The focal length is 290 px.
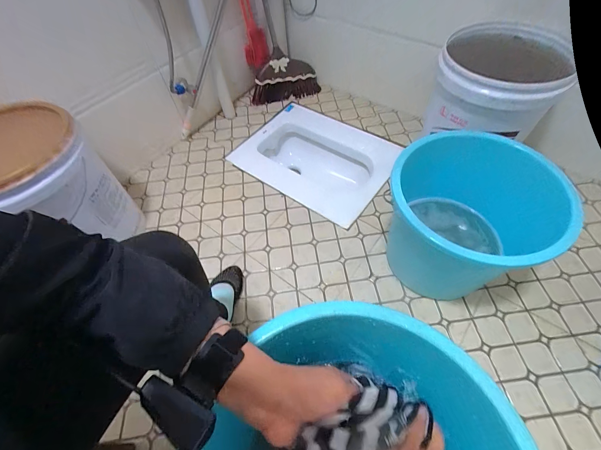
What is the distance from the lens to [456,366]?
35.7 centimetres

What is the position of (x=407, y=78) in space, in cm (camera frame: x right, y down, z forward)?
(45.9, -63.1, 123.7)

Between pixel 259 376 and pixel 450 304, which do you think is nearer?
pixel 259 376

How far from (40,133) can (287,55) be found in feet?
2.85

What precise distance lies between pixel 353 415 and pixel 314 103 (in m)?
1.31

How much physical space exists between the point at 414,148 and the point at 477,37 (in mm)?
420

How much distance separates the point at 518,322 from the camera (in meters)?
0.72

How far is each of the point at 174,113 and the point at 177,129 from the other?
8.3 centimetres

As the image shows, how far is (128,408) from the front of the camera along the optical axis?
66.6 centimetres

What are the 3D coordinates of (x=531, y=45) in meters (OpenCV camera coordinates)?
(0.634, -0.494, 0.793)

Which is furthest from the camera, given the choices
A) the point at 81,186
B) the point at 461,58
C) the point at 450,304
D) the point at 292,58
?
the point at 292,58

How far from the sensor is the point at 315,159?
122.1cm

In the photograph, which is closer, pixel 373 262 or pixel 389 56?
pixel 373 262

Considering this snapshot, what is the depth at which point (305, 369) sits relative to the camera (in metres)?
0.28

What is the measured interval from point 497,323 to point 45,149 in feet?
3.98

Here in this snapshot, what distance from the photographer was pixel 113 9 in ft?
1.59

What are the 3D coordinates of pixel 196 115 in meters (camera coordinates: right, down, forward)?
(-0.430, -0.454, 1.184)

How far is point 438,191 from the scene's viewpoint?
763 millimetres

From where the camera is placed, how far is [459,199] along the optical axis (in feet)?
2.45

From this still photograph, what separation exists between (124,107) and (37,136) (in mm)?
389

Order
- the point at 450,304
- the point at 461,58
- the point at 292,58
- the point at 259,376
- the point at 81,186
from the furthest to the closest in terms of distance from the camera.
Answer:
the point at 292,58 > the point at 461,58 > the point at 450,304 > the point at 81,186 > the point at 259,376

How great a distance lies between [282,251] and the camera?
0.88 metres

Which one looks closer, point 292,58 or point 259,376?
point 259,376
